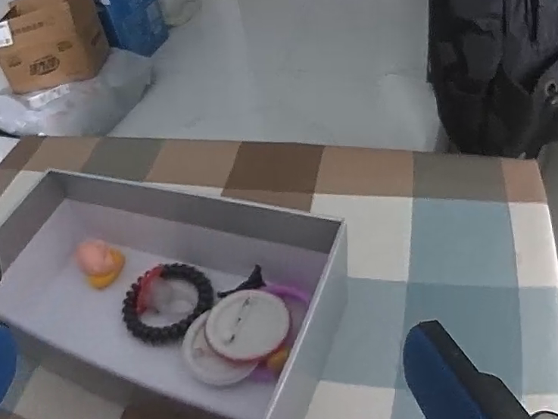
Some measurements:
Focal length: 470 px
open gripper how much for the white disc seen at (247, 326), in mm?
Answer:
41
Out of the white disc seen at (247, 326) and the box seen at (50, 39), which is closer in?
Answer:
white disc
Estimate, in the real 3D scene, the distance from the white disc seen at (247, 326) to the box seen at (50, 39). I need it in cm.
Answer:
106.6
